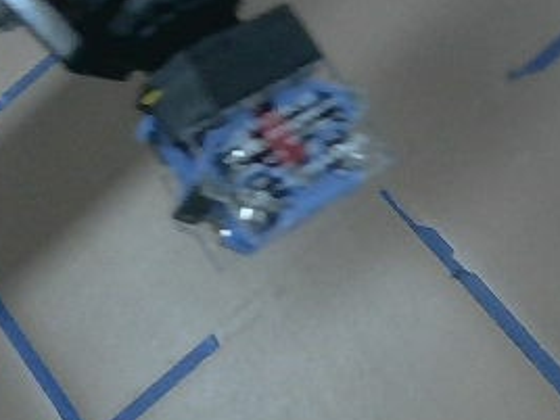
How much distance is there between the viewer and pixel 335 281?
0.600 meters

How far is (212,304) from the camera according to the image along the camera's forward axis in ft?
2.040

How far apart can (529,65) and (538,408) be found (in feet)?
0.696

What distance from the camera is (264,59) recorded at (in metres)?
0.312

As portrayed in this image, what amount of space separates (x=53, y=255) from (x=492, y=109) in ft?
1.025

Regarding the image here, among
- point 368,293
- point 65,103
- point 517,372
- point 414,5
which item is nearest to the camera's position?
point 517,372

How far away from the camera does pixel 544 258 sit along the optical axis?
561 millimetres

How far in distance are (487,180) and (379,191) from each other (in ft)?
0.222

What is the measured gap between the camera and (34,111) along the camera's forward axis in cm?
72.5

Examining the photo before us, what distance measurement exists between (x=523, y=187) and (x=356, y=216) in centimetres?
10.5

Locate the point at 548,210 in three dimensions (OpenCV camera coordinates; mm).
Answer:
(161, 0, 571)

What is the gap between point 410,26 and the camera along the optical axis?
2.061 feet

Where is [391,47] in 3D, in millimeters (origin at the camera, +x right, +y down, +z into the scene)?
(73, -107, 631)

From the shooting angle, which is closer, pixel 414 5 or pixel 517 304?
pixel 517 304

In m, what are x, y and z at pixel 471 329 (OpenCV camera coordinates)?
(0.112, 0.070, 0.561)

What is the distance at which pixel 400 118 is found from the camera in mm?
619

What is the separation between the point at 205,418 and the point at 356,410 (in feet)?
0.314

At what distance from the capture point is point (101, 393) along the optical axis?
0.623 metres

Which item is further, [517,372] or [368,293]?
[368,293]

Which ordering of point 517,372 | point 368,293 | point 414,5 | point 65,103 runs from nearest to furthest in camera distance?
point 517,372 → point 368,293 → point 414,5 → point 65,103

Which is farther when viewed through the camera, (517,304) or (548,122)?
(548,122)

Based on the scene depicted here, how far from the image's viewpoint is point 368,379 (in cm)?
57.0

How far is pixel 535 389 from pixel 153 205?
0.279 meters
